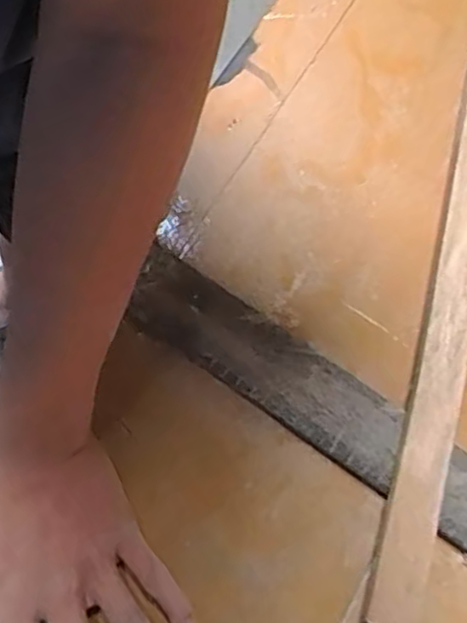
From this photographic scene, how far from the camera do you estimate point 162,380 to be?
1.384 feet

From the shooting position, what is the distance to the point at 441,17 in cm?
52.8

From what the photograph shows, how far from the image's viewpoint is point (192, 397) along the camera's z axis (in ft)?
1.382

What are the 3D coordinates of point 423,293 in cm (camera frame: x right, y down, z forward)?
(12.6, -1.5, 46.0)

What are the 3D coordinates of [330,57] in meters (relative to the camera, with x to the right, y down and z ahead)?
(0.076, -0.199, 0.505)

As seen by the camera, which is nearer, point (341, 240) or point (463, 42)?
point (341, 240)

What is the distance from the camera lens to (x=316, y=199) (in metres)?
0.472

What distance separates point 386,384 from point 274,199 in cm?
14.4

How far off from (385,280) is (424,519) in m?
0.150

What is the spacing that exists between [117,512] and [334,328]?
0.596 feet

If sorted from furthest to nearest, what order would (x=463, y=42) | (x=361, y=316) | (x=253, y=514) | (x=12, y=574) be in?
(x=463, y=42)
(x=361, y=316)
(x=253, y=514)
(x=12, y=574)

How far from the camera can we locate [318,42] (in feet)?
1.641

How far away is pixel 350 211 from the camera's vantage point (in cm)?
47.0

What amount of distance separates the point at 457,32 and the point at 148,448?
397mm

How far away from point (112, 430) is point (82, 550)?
0.073m

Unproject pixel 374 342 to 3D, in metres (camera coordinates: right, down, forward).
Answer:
(0.093, 0.018, 0.458)

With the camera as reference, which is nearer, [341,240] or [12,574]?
[12,574]

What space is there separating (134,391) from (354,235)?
0.185 m

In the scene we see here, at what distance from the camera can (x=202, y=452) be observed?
1.363 ft

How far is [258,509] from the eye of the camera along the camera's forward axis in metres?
0.415

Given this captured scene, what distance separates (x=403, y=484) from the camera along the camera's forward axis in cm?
40.7

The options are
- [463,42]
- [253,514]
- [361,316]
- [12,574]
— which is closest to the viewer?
[12,574]

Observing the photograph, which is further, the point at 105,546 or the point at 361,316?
the point at 361,316
